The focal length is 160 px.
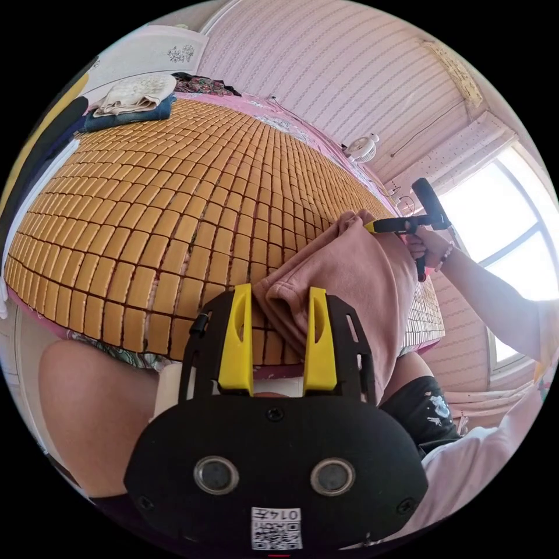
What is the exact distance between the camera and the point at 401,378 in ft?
1.058

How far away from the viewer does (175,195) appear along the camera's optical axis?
0.172m

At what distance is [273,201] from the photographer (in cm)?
27.0

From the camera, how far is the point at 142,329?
112 millimetres

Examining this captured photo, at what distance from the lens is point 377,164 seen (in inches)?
59.58

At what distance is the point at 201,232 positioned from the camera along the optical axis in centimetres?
17.5

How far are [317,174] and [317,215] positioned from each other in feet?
0.839

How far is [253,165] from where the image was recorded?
0.292m

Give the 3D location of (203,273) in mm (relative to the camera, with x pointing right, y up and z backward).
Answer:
(-82, 12, -160)

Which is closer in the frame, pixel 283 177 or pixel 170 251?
pixel 170 251

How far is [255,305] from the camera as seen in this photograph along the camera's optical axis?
0.576 feet

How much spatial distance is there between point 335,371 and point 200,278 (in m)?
0.148

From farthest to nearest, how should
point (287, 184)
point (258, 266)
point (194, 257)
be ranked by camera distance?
point (287, 184), point (258, 266), point (194, 257)

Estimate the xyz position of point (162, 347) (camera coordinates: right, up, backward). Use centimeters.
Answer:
(-10.7, -5.6, -11.7)

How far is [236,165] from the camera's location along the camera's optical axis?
0.258 m

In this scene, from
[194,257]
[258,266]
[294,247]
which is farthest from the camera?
[294,247]

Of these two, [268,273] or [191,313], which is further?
[268,273]

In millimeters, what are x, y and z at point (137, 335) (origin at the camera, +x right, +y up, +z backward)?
(-129, -45, -108)

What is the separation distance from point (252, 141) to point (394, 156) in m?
2.141

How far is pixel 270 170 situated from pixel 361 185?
710 millimetres

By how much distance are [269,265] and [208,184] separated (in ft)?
0.518

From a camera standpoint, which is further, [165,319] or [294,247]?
[294,247]

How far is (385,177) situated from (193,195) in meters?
2.453
